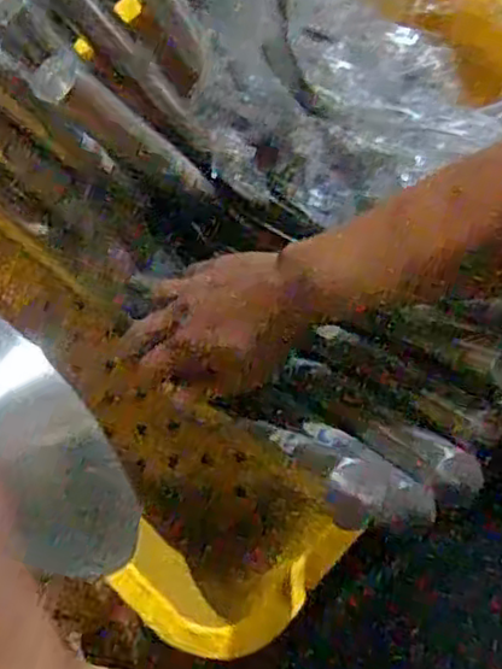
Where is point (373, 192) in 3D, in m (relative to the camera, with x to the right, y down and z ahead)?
(0.098, -0.116, 0.628)

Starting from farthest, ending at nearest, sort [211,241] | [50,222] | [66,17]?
[211,241]
[50,222]
[66,17]

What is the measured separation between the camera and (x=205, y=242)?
2.022ft

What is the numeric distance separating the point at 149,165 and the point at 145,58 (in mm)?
80

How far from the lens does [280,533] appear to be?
1.686ft

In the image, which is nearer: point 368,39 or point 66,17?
point 66,17

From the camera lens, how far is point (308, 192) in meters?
0.63

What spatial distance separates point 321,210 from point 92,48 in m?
0.22

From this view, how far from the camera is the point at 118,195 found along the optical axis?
576 mm

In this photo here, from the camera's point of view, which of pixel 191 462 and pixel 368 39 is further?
pixel 368 39

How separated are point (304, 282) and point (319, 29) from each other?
0.22 m

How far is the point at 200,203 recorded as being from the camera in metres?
0.61

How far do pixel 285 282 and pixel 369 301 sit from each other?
0.06 metres

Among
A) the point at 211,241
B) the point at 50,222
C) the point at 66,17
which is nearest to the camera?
the point at 66,17

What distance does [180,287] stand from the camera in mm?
574

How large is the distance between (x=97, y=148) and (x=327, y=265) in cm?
18.9

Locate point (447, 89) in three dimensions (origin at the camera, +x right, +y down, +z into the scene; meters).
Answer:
(0.152, -0.192, 0.604)

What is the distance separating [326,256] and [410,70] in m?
0.20

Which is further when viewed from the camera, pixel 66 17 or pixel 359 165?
pixel 359 165

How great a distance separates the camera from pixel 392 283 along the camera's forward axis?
0.49 meters

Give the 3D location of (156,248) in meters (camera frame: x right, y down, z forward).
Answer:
(-0.074, -0.068, 0.602)

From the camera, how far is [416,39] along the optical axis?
60.1cm

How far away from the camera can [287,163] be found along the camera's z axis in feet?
2.04
